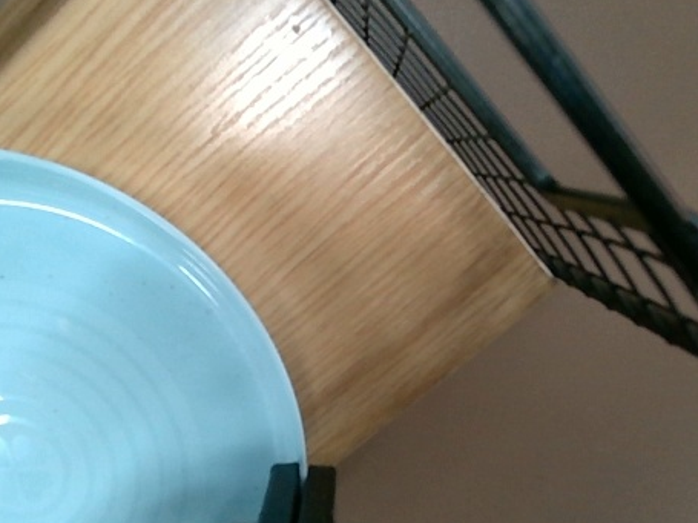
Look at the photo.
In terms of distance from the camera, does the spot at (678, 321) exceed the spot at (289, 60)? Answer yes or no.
no
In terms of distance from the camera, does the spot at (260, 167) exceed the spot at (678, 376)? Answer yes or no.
no
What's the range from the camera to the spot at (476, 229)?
Approximately 6.3 in.
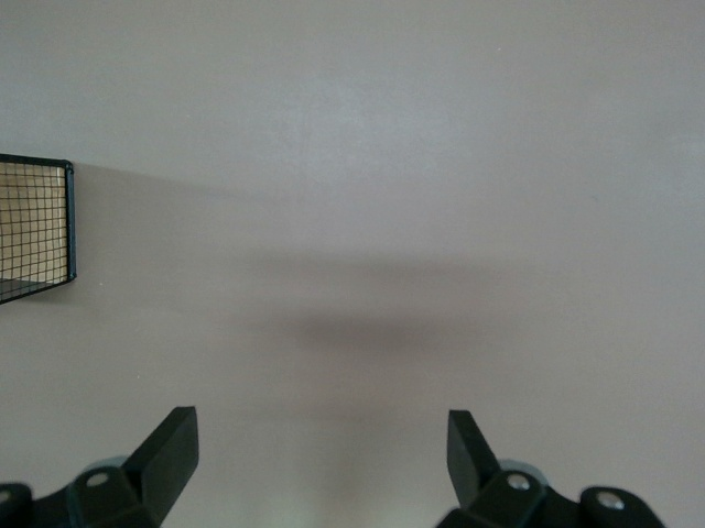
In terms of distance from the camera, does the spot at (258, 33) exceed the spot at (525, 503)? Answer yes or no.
yes
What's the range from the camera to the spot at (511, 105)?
Approximately 20.7 in.
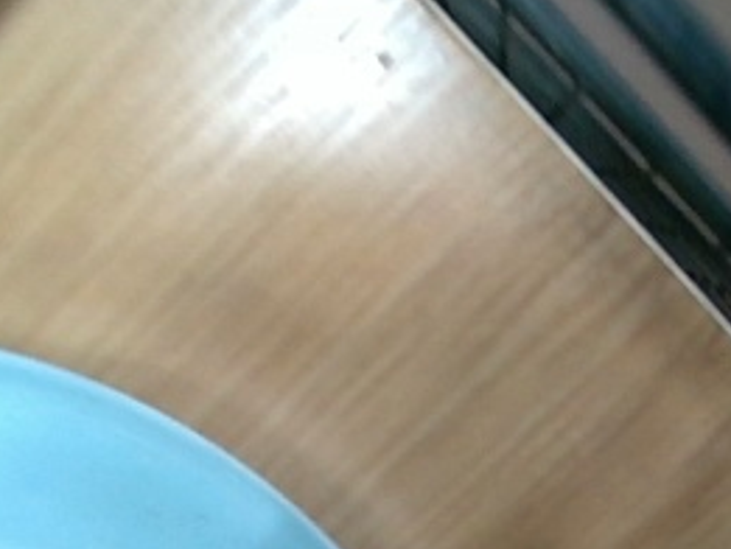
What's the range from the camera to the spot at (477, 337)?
Approximately 6.6 in.
